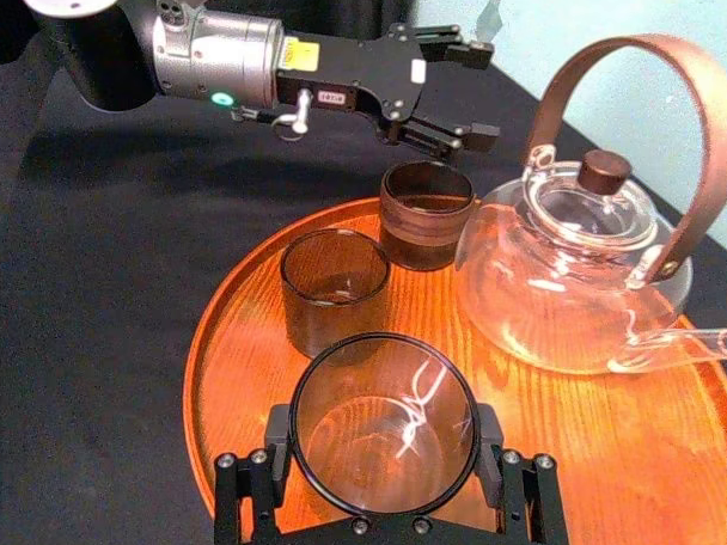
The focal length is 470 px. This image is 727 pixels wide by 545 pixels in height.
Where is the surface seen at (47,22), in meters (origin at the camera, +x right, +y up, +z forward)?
(-0.181, 0.144, 0.270)

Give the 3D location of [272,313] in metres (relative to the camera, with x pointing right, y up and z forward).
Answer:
(-0.064, -0.029, 0.330)

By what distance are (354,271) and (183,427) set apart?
145 mm

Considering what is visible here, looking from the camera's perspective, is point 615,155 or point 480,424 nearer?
point 480,424

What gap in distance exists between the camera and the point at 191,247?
381 mm

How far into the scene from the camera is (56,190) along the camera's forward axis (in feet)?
1.417

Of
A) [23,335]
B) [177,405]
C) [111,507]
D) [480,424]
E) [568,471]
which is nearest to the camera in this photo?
[480,424]

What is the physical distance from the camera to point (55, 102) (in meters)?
0.562

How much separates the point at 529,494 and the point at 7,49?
1.344 ft

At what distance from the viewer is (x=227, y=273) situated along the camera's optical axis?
14.26 inches

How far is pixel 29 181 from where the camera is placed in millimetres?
441

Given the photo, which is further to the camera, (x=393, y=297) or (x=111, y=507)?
(x=393, y=297)

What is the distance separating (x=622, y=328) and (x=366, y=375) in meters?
0.158

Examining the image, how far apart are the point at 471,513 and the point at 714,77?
0.755ft

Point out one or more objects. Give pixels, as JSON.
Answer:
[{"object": "glass", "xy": [380, 404]}]

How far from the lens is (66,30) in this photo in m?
0.271

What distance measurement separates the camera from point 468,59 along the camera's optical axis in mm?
351

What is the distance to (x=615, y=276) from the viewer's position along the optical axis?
0.258 metres
